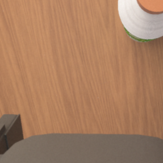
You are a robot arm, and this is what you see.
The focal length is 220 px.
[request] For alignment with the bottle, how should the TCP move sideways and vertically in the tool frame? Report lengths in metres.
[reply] right 0.042 meters and up 0.065 meters
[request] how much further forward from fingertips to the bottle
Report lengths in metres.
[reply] approximately 0.058 meters
